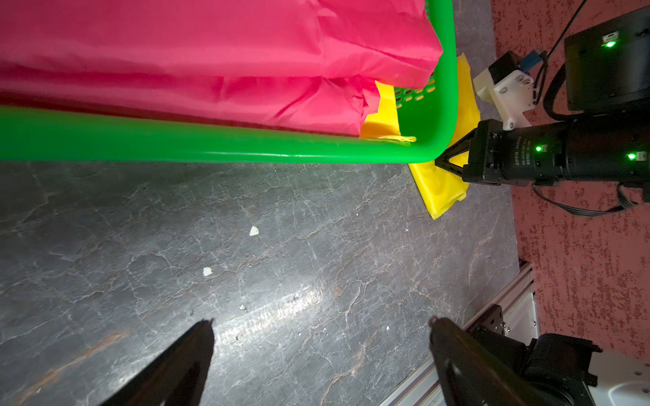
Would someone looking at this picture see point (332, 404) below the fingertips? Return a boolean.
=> True
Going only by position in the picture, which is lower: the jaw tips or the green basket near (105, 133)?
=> The jaw tips
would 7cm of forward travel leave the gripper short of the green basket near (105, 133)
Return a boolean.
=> False
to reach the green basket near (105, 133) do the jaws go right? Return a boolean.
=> False
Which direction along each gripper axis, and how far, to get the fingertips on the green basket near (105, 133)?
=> Left: 8.4cm, then up: 7.0cm, then forward: 2.7cm
